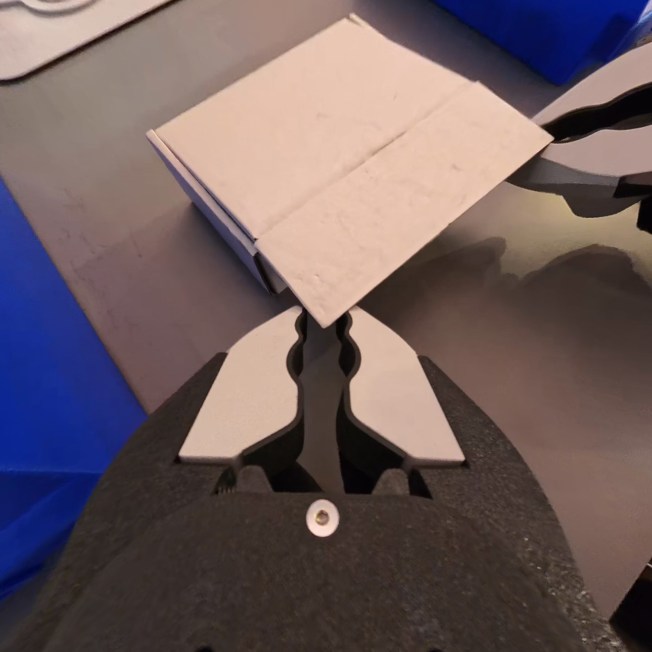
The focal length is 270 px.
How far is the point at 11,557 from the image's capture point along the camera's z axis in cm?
10.2

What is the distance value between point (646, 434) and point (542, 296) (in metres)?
0.094

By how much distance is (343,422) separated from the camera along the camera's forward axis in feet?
0.250

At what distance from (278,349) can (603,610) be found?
0.206 meters

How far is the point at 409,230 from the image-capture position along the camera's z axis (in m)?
0.124

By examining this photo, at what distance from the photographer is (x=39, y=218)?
0.663 ft

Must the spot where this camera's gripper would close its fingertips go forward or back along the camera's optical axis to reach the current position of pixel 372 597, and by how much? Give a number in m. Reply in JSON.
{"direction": "back", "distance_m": 0.103}

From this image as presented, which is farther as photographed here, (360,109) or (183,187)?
(183,187)

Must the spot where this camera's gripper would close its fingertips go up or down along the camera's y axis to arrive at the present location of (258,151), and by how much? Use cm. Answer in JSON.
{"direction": "up", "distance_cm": 8.0}

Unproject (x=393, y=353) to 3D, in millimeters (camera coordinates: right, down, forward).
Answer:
(23, 10, 96)

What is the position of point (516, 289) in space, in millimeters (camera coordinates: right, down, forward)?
(127, -25, 183)

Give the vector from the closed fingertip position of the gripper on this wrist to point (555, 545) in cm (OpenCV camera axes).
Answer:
(4.3, 4.8, -9.4)

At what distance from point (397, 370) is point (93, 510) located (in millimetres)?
80

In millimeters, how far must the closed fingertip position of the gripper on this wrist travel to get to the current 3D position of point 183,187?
128

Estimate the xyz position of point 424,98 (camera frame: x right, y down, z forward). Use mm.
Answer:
(52, -121, 145)

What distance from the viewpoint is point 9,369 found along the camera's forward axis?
92mm

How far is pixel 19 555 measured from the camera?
0.102 meters

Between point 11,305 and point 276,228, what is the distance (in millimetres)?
116

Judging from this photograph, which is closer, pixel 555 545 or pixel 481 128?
pixel 555 545

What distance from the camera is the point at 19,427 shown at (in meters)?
0.081

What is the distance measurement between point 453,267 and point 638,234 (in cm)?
13.5

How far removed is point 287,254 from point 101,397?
0.112 metres

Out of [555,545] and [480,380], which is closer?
[555,545]

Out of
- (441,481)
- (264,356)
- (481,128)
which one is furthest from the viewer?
(481,128)

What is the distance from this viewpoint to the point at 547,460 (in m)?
0.154

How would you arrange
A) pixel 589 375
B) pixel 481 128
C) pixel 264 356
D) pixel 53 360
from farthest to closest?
pixel 589 375
pixel 481 128
pixel 53 360
pixel 264 356

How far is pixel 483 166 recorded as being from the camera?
132 millimetres
